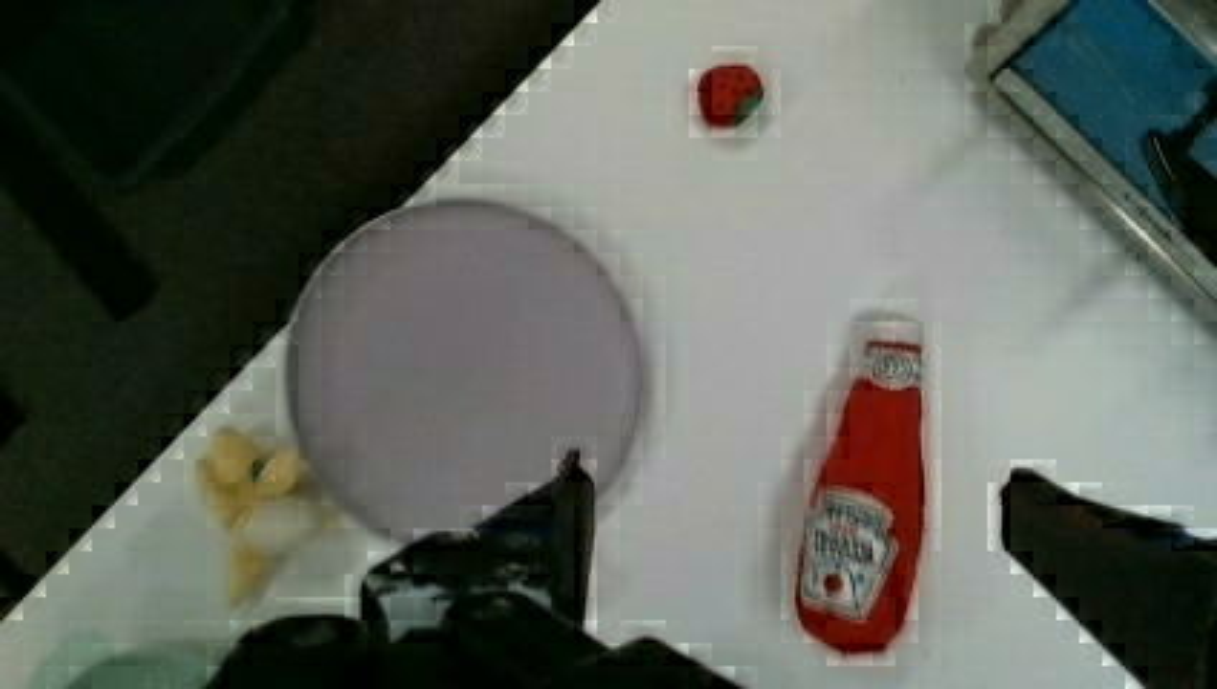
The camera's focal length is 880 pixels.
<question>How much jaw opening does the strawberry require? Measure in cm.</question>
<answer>My estimate is 3.8 cm.</answer>
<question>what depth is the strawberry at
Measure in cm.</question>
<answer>Estimated at 52.9 cm.</answer>
